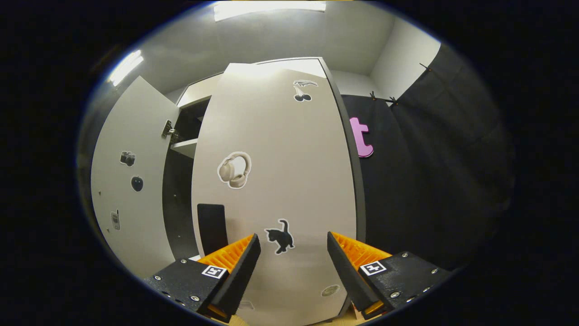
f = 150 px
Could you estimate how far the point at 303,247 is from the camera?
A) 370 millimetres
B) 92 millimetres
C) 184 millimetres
C

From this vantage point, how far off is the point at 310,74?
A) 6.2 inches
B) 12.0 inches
B

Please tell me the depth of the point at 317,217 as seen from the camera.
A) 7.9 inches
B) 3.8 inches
A

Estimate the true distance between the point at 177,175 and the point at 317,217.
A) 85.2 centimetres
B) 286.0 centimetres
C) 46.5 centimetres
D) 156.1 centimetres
C

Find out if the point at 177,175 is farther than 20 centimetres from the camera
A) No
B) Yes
B

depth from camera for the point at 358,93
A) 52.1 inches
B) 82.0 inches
A

